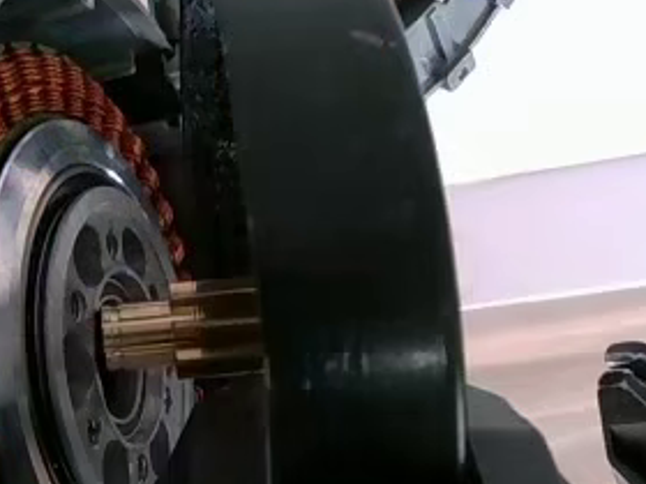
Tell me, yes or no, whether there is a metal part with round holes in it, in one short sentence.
Yes, the silver hub on the left has round holes in it.
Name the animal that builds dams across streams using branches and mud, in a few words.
The beaver
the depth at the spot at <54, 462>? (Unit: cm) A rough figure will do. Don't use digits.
Eleven centimetres.
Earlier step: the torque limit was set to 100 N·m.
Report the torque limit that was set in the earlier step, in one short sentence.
The torque limit was set to 100 N·m.
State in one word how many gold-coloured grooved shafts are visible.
One
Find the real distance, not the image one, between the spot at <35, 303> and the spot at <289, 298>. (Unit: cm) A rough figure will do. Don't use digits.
Five centimetres.
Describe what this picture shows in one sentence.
A close-up of machine parts shows a large dark drum-like part beside a silver hub, a ring of copper-coloured windings and a shiny grooved shaft.
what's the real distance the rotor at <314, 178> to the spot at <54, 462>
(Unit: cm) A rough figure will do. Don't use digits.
Six centimetres.
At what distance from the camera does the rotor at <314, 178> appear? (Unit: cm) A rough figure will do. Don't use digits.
Seven centimetres.
